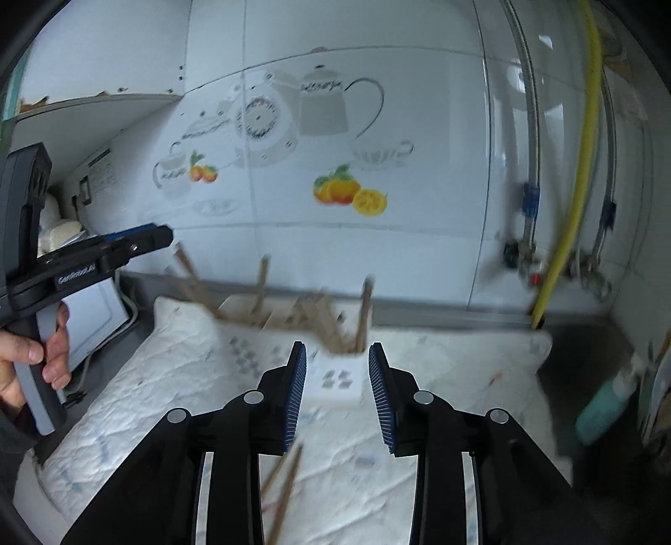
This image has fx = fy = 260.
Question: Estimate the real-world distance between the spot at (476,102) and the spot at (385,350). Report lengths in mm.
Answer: 367 millimetres

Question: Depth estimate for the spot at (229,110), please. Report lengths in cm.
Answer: 29.2 centimetres

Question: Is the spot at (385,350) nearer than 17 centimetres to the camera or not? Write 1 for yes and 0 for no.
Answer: 0

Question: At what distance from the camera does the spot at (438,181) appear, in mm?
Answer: 281 millimetres

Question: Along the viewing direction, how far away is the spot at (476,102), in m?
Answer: 0.217 metres

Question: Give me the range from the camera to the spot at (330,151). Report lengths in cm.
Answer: 29.7 centimetres

